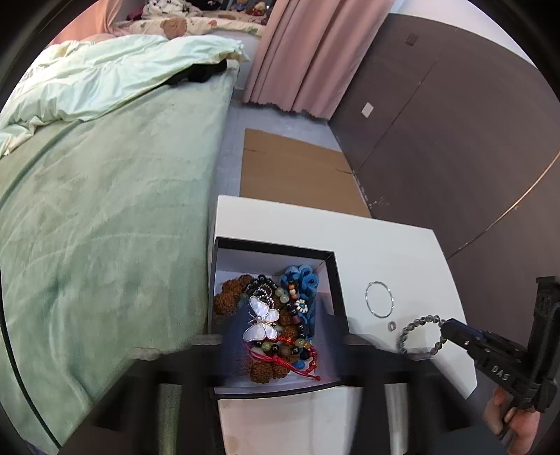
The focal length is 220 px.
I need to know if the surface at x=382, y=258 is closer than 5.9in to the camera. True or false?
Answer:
False
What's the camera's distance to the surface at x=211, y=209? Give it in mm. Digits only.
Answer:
255
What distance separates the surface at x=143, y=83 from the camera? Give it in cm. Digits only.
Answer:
31.8
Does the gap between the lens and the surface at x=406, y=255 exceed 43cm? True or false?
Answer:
False
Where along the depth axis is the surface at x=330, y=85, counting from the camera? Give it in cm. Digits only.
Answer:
118.6
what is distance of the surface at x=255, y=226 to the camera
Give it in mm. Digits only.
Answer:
245
